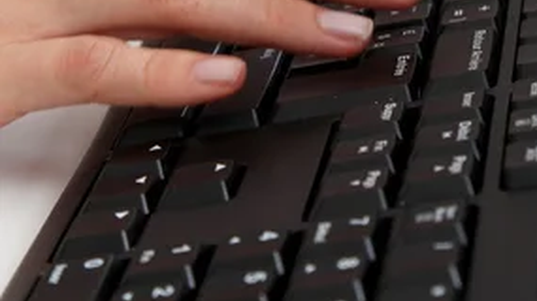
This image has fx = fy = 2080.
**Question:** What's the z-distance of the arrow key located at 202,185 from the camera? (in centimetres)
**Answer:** 37.0 centimetres

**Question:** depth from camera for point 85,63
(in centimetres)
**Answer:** 40.5 centimetres

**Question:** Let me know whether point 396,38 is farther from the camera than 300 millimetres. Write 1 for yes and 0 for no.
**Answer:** 1

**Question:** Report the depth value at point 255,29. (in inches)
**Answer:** 15.8 inches

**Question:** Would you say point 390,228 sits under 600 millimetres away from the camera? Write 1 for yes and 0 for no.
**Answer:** 1

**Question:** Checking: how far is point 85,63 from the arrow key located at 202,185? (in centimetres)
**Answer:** 4.8 centimetres

